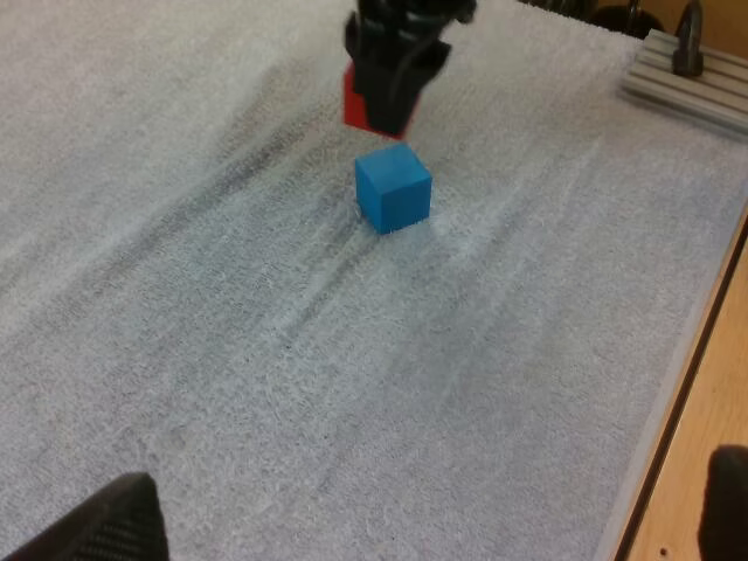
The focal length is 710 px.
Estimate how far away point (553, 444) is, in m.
0.371
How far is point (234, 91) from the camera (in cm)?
52.0
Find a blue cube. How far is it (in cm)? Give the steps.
Location: (393, 187)
Opposite edges: (378, 150), (407, 225)
Apparent size = sqrt((407 - 378)^2 + (225 - 150)^2) = 80 px
Physical size ≈ 5.1 cm
Distance = focal length * physical size / apparent size = 710 * 5.1 / 80 = 45.3 cm
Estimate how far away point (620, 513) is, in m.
0.351
